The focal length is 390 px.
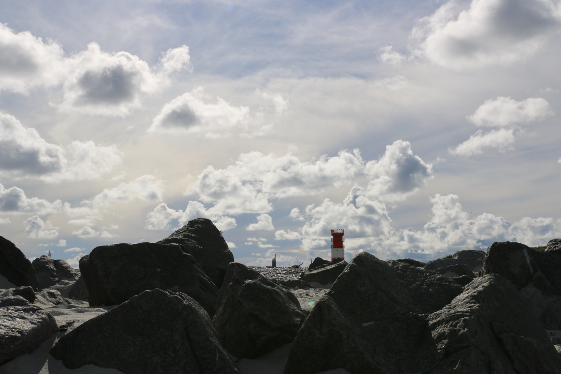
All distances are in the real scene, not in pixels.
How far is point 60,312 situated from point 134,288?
143 centimetres

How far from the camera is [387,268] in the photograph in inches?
264

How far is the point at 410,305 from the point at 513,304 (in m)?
1.73

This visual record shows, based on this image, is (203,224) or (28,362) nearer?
(28,362)

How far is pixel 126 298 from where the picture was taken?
8305 millimetres

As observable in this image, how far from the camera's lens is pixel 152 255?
29.5 feet

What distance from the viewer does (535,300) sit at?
8930 mm

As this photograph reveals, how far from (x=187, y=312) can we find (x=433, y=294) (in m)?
4.00

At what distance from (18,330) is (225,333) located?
110 inches

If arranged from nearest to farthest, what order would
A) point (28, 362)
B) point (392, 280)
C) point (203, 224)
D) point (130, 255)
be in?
point (28, 362) < point (392, 280) < point (130, 255) < point (203, 224)

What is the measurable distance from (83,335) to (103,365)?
0.52 metres

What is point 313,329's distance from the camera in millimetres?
5457

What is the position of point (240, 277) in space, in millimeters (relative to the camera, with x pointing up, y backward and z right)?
(-1568, -6730, -690)

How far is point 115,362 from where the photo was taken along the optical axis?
4.84 m

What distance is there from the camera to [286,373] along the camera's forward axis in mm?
5516

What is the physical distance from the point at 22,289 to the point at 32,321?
12.3 feet

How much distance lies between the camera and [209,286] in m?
8.71

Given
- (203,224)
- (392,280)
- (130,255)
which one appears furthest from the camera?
(203,224)

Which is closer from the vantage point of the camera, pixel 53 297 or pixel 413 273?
pixel 413 273

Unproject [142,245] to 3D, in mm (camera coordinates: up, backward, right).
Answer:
(-1354, -9055, -3202)

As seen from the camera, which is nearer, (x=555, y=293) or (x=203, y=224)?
(x=555, y=293)

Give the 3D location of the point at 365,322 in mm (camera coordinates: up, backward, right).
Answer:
(-1974, -5668, 1230)

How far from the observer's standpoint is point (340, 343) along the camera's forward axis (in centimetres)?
529
